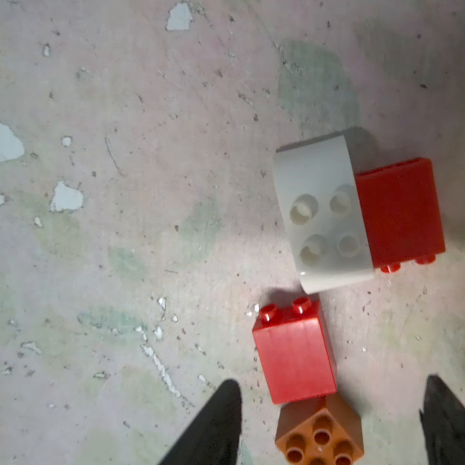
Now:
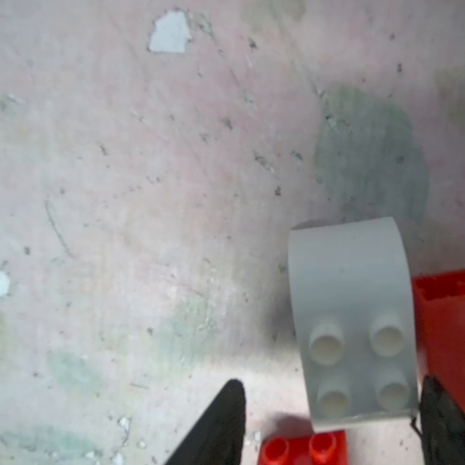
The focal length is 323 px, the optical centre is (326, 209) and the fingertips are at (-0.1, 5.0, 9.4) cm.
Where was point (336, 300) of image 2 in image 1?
[302, 180]
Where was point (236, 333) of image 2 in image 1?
[235, 226]
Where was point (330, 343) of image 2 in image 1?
[302, 209]
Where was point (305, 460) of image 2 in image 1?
[289, 312]
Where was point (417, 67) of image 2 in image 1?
[340, 22]
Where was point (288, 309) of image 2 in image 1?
[272, 202]
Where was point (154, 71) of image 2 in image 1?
[170, 43]
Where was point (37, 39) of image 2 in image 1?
[98, 30]
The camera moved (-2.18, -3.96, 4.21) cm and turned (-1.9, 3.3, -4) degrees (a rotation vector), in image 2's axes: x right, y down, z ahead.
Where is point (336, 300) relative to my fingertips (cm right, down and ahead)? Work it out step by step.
In image 1: (302, 180)
Lens distortion: small
Without the rotation = (302, 180) rotated by (1.9, -3.3, 4) degrees = (286, 167)
Disparity in y = 167 − 300 = -133 px
Pixels from centre = 167 − 209 = -42 px
Depth = (focal length × move down − pixels from centre × move ahead) / disparity = (323 × (-3.96) − (-42) × 4.21) / (-133) = (-1279.08 − (-176.82)) / (-133) = -1102.26 / (-133) = 8.3 cm
Right of the camera = (x − centre x) × depth / focal length = (336 − 326) × 8.3 / 323 = 0.3 cm
Down from the camera = (y − centre y) × depth / focal length = (300 − 209) × 8.3 / 323 = 2.3 cm
From the fingertips = (right, down, depth) − fingertips = (0.3, 2.3, 8.3) − (-0.1, 5.0, 9.4) = (0.4, -2.7, -1.1) cm
Is that point where the fingertips would close? no
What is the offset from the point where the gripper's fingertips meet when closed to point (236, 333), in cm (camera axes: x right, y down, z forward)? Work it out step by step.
In image 1: (235, 226)
Lens distortion: small
Without the rotation = (235, 226) rotated by (1.9, -3.3, 4) degrees = (214, 208)
Disparity in y = 208 − 333 = -125 px
Pixels from centre = 208 − 209 = -1 px
Depth = (focal length × move down − pixels from centre × move ahead) / disparity = (323 × (-3.96) − (-1) × 4.21) / (-125) = (-1279.08 − (-4.21)) / (-125) = -1274.87 / (-125) = 10.2 cm
Right of the camera ≈ -2.9 cm
Down from the camera ≈ 3.7 cm
From the fingertips = (right, down, depth) − fingertips = (-2.9, 3.7, 10.2) − (-0.1, 5.0, 9.4) = (-2.8, -1.3, 0.8) cm
Is that point where the fingertips would close? maybe
